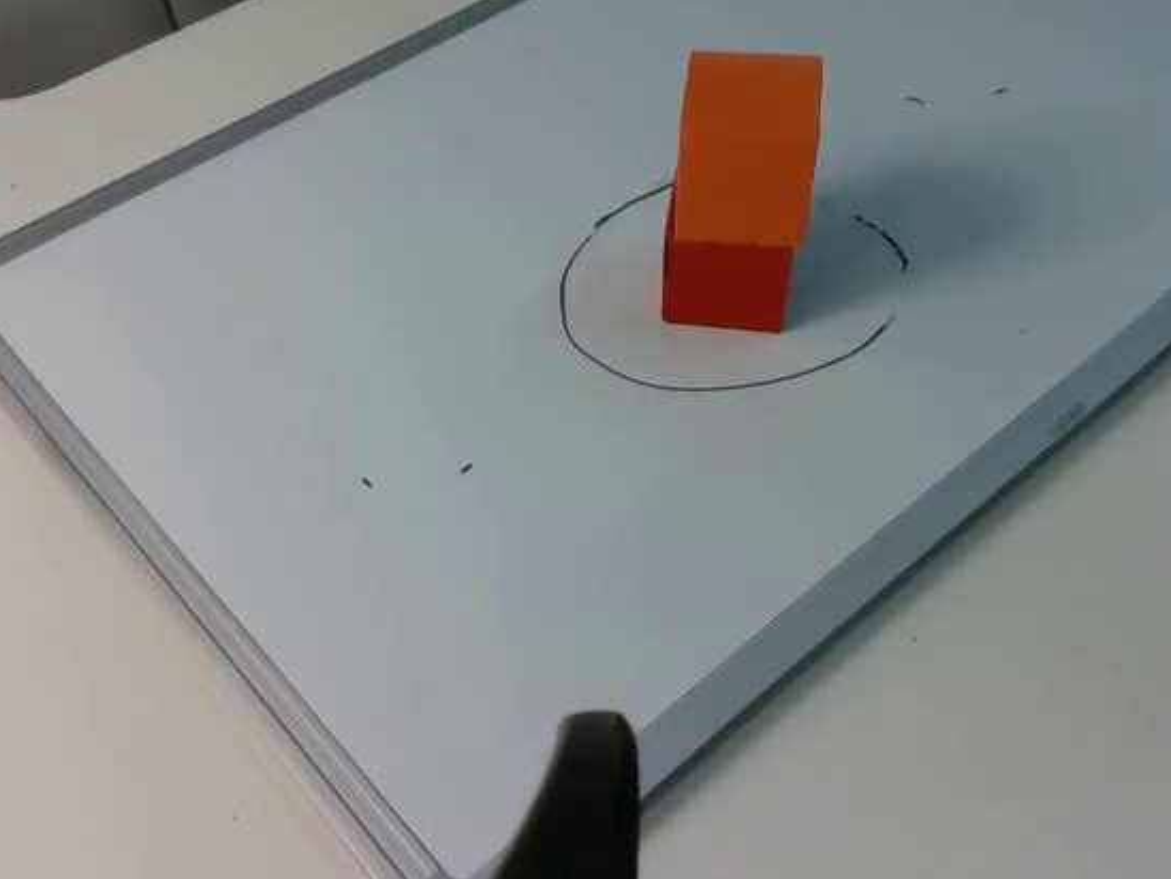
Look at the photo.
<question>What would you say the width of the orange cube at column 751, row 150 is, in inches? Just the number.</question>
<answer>2.0</answer>
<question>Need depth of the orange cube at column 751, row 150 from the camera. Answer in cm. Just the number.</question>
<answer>47.6</answer>
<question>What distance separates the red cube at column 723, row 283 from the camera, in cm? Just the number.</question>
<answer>51.8</answer>
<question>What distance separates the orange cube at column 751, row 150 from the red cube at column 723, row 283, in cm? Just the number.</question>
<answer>6.0</answer>
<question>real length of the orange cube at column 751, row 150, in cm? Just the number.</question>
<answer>10.8</answer>
